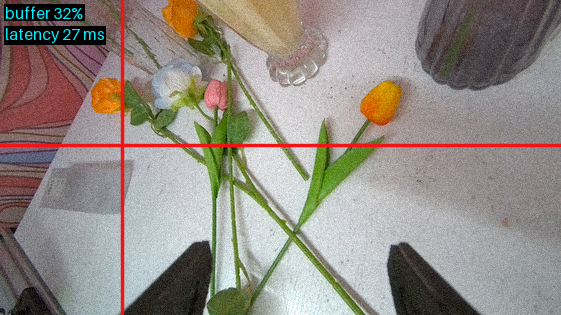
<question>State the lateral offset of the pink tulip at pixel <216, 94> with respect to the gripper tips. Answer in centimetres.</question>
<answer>13.0cm left</answer>
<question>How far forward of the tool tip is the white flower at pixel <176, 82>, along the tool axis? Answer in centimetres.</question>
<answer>26.5cm</answer>
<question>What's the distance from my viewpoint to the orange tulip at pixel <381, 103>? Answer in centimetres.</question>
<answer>23.3cm</answer>
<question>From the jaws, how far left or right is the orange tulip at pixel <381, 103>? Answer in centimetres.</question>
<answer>7.9cm right</answer>
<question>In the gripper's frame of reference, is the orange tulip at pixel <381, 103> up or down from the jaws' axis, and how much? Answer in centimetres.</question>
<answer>0.6cm up</answer>
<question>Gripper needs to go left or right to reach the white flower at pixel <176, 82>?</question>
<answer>Left</answer>
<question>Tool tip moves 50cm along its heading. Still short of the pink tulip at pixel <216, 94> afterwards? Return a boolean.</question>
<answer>False</answer>
